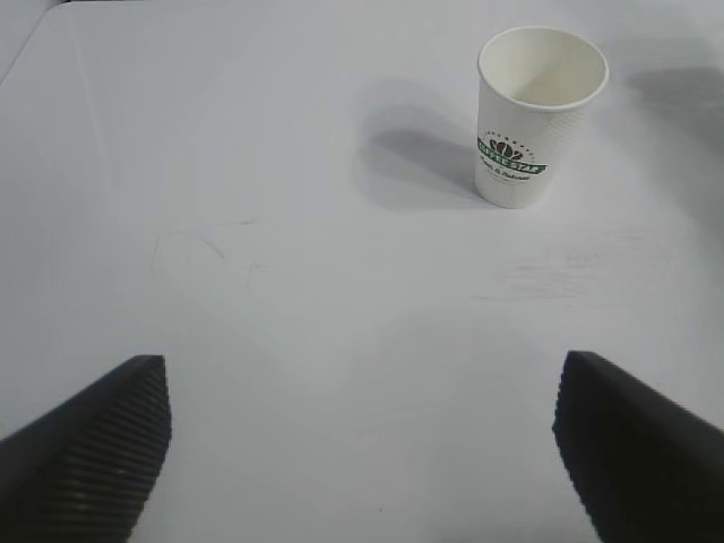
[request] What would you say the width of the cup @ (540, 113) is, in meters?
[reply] Maybe 0.070 m.
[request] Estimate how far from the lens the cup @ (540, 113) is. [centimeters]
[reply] The depth is 37.3 cm.
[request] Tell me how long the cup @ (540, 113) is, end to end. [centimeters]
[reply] I make the cup @ (540, 113) about 13.2 cm.
